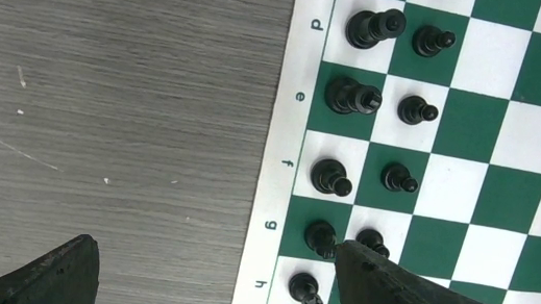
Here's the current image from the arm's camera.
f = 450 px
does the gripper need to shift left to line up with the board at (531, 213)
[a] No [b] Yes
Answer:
a
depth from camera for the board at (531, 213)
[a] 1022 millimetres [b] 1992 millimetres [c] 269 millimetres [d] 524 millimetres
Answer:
c
